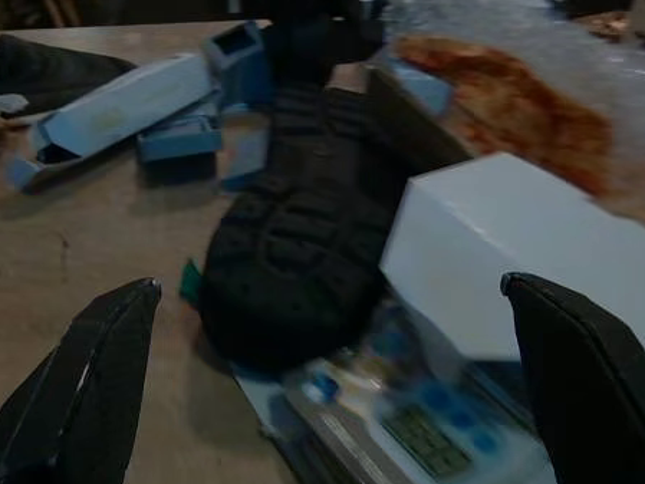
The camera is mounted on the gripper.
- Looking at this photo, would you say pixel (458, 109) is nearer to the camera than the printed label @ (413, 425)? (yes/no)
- no
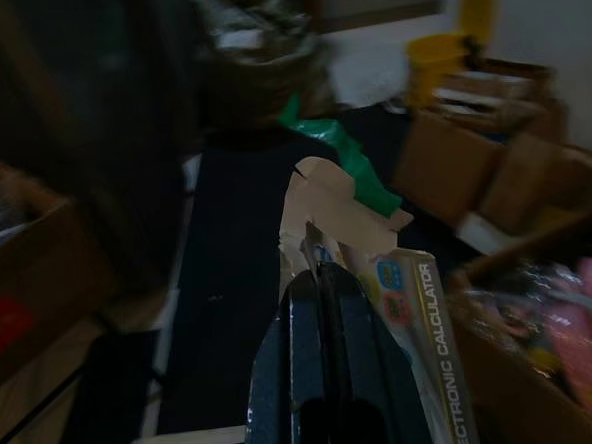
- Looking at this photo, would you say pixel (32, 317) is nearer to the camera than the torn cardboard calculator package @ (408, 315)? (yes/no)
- no
